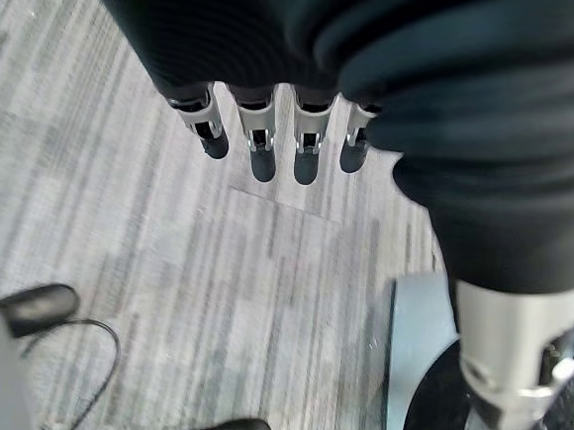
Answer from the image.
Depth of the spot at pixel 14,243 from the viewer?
Somewhere near 50.4 cm.
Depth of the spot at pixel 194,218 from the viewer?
Somewhere near 63.2 cm.
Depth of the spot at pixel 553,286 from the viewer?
Somewhere near 5.9 cm.
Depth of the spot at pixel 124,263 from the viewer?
Somewhere near 56.0 cm.
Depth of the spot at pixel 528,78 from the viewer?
Somewhere near 4.4 cm.
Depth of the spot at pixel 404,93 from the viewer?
Somewhere near 5.7 cm.
